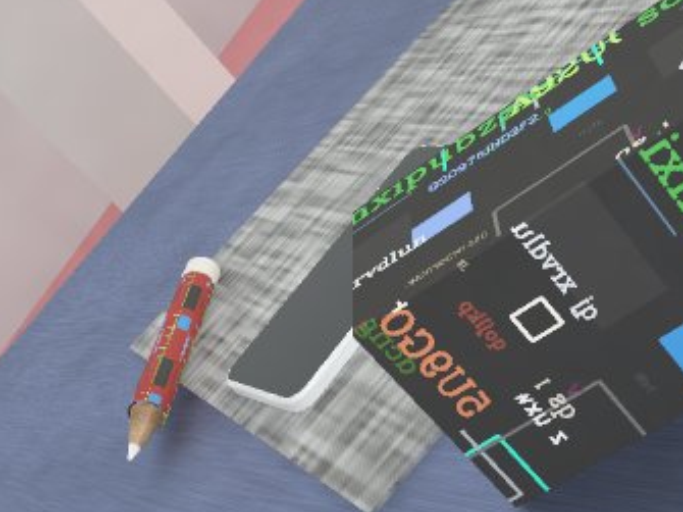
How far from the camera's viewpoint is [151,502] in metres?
0.504

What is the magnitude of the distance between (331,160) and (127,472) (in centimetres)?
20.3

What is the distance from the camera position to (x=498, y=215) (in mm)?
312

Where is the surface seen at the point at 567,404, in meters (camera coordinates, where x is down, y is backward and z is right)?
(0.041, -0.330, 0.062)

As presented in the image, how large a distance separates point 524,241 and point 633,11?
265 mm

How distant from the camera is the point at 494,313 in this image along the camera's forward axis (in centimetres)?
31.5

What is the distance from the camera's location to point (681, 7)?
328mm

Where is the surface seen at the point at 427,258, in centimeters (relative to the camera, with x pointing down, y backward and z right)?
(0.1, -32.1, 2.3)

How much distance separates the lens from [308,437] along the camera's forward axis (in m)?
0.453

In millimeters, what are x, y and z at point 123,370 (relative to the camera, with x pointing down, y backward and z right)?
(60, -632, -114)

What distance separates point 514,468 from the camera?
13.46 inches

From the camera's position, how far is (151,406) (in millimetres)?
537

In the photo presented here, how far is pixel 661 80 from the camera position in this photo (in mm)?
306

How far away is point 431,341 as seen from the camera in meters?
0.320
